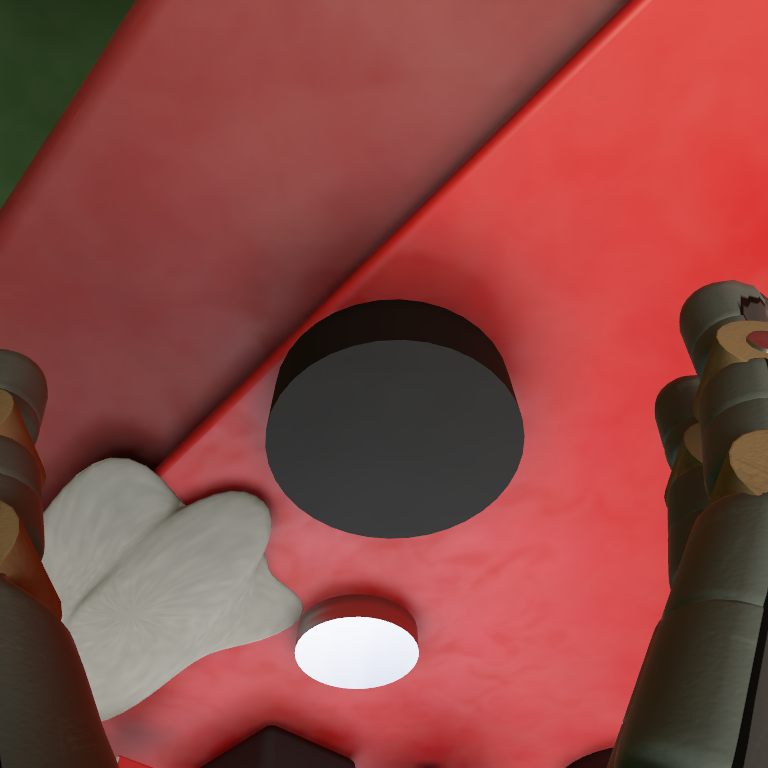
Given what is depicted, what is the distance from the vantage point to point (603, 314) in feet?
0.832

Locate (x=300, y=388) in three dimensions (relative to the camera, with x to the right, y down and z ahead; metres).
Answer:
(-0.030, 0.002, 0.235)

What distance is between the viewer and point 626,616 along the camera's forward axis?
365 millimetres

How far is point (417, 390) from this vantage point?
0.236m

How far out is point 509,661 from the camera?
38.8 centimetres

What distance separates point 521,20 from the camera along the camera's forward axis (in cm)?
20.6

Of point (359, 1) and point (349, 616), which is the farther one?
point (349, 616)

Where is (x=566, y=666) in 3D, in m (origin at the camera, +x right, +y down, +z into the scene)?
(0.110, 0.170, 0.392)

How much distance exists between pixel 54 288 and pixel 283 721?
313mm

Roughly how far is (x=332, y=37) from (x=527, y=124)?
0.225 ft

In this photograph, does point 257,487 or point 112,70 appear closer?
point 112,70

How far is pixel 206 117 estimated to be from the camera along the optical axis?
221mm

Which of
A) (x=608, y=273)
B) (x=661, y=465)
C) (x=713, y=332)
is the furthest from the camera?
(x=661, y=465)

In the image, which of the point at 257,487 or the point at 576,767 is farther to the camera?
the point at 576,767

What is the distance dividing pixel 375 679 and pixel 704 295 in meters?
0.326

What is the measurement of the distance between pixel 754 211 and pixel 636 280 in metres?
0.045

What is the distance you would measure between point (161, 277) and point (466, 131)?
12.8 cm

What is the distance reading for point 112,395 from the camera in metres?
0.286

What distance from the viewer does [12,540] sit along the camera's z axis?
0.248 feet

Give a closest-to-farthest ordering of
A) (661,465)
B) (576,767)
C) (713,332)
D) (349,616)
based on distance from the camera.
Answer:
(713,332), (661,465), (349,616), (576,767)

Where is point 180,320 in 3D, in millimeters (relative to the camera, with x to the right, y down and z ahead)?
(-83, -26, 265)

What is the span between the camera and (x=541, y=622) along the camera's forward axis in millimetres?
366

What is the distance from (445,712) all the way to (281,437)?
269 mm
